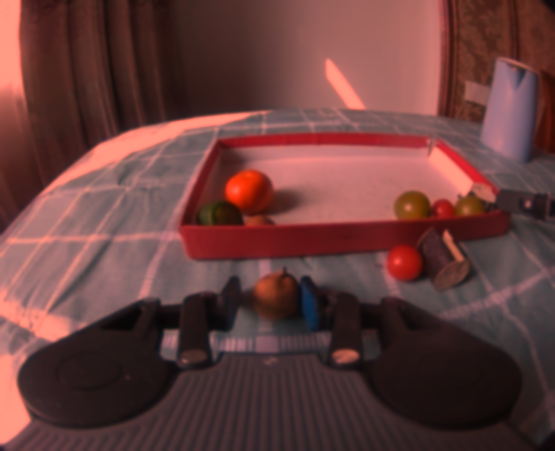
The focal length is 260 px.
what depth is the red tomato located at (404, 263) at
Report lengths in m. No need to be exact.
0.16
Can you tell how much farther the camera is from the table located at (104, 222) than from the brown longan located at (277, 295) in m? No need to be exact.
0.10
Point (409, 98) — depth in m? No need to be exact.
0.93
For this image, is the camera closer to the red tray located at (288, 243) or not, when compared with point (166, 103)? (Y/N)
Y.
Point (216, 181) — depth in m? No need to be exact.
0.29
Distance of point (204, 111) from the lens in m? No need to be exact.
1.21
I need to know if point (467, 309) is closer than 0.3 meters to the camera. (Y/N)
Y.
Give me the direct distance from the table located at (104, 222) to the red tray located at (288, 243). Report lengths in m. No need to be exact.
0.21
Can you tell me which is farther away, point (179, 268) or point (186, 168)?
point (186, 168)
